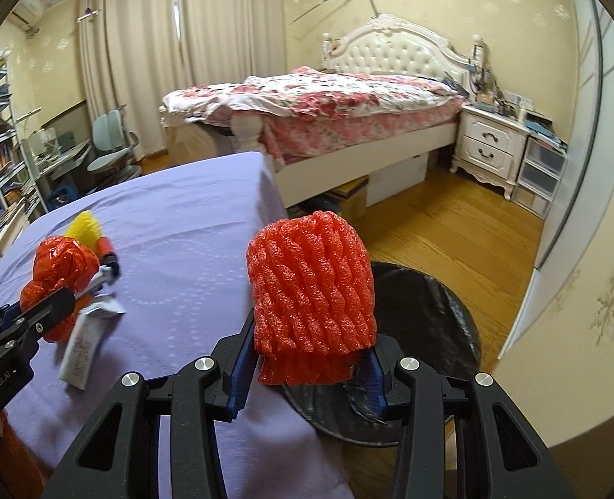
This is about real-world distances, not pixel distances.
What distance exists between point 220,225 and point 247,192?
0.234 feet

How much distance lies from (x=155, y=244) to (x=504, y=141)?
189.8cm

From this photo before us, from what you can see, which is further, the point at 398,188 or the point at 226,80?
the point at 226,80

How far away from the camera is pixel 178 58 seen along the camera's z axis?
1.913 metres

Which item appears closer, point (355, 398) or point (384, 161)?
point (355, 398)

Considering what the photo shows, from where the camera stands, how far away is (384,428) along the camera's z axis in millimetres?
256

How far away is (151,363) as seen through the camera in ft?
0.478

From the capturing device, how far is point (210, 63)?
216.6cm

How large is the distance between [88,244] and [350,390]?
40.6cm

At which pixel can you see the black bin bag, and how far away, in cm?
(428, 312), 34.0 cm

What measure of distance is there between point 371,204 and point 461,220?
524 mm

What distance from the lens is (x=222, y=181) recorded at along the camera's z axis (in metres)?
0.355

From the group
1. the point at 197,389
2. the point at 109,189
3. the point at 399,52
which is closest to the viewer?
the point at 197,389

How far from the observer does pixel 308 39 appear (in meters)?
2.482

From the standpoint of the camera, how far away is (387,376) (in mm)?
71

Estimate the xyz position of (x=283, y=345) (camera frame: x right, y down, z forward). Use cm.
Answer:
(-0.8, 3.1, 8.0)

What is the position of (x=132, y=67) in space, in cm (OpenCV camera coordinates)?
(-180.1, -187.6, 164.7)

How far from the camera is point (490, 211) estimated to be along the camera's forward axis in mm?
1287

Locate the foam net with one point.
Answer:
(311,287)
